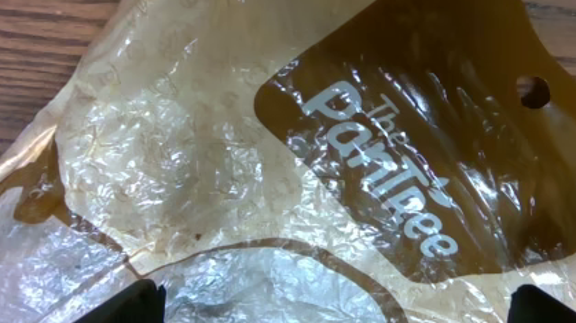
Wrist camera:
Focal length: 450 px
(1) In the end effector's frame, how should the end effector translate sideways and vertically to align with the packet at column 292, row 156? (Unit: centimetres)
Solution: The gripper should go 1.3 centimetres left and 2.4 centimetres up.
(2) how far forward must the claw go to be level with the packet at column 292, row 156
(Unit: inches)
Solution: It's 0.9 inches.
